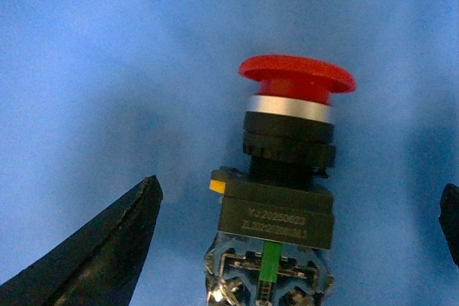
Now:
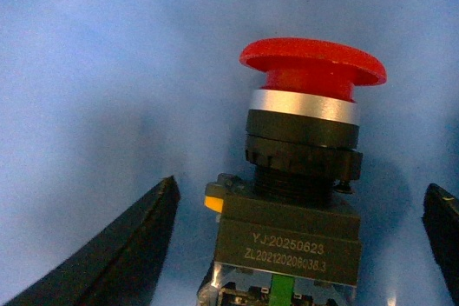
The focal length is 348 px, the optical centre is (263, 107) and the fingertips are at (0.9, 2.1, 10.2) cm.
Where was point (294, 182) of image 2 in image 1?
[282, 168]
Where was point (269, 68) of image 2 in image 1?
[262, 78]
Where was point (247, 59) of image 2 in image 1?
[244, 71]
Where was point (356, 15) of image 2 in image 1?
[336, 34]
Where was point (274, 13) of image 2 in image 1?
[266, 31]
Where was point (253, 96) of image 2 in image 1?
[250, 101]
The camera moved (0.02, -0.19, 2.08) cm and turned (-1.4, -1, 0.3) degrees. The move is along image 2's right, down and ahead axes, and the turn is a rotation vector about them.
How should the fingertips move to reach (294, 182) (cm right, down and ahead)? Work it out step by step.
In image 1: (282, 168)
Lens distortion: small
With the camera's turn undone = (282, 168) rotated by (1.4, 1, -0.3) degrees = (288, 159)
Disparity in y = 159 − 182 = -23 px
Pixels from centre = 159 − 107 = 52 px
Depth = (focal length × move down − pixels from centre × move ahead) ÷ disparity = (348 × (-0.19) − 52 × 2.08) ÷ (-23) = (-66.12 − 108.16) ÷ (-23) = -174.28 ÷ (-23) = 7.6 cm
Right of the camera = (x − centre x) × depth ÷ focal length = (294 − 263) × 7.6 ÷ 348 = 0.7 cm
Down from the camera = (y − centre y) × depth ÷ focal length = (182 − 107) × 7.6 ÷ 348 = 1.6 cm
From the fingertips = (right, down, depth) − fingertips = (0.7, 1.6, 7.6) − (0.9, 2.1, 10.2) = (-0.2, -0.5, -2.6) cm
Between the fingers? maybe
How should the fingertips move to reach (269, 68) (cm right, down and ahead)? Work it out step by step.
In image 1: (262, 78)
Lens distortion: small
With the camera's turn undone = (262, 78) rotated by (1.4, 1, -0.3) degrees = (268, 69)
Disparity in x = 268 − 269 = -1 px, too small to triangulate
Depth by eye ≈ 8.5 cm
Right of the camera = (x − centre x) × depth ÷ focal length = (269 − 263) × 8.5 ÷ 348 = 0.1 cm
Down from the camera = (y − centre y) × depth ÷ focal length = (68 − 107) × 8.5 ÷ 348 = -1.0 cm
From the fingertips = (right, down, depth) − fingertips = (0.1, -1.0, 8.5) − (0.9, 2.1, 10.2) = (-0.8, -3.1, -1.7) cm
Between the fingers? no
